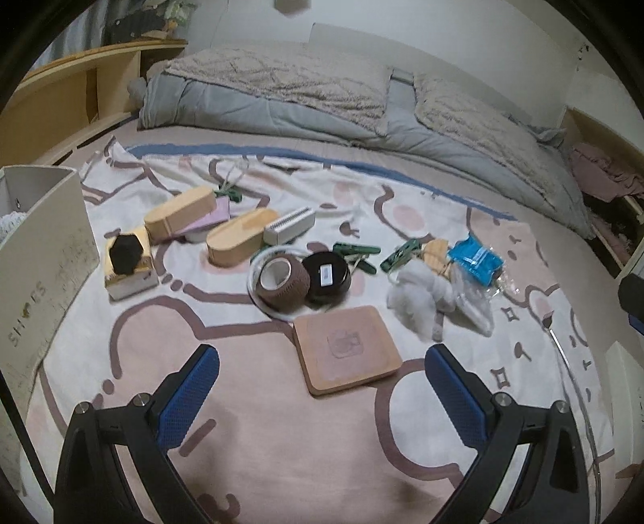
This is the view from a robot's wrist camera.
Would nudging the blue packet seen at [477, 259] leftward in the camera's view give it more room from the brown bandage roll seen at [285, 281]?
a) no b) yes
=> a)
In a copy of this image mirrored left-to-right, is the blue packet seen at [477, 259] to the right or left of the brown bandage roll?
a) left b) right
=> a)
